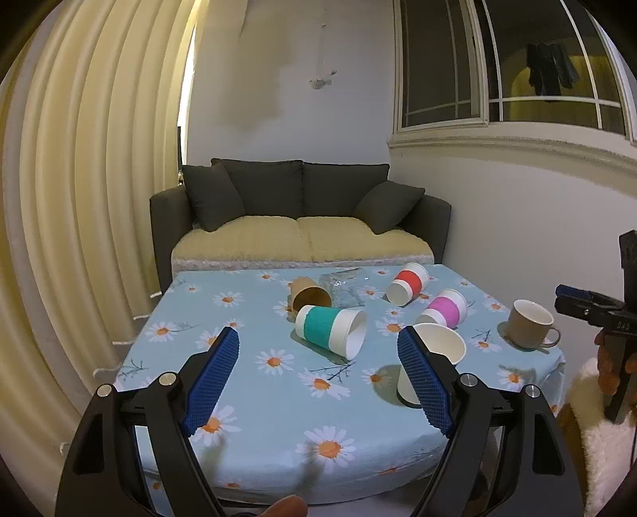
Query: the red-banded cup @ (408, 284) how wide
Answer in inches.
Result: 2.5
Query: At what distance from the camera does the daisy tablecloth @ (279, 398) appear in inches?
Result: 10.5
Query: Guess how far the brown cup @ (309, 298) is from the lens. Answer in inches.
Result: 16.9
